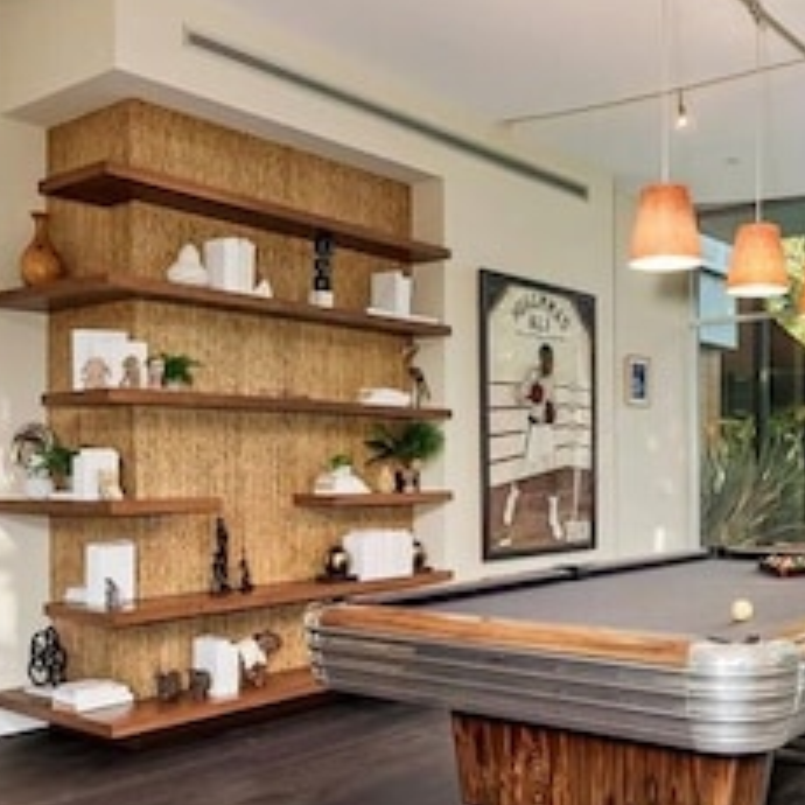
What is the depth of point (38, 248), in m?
4.76
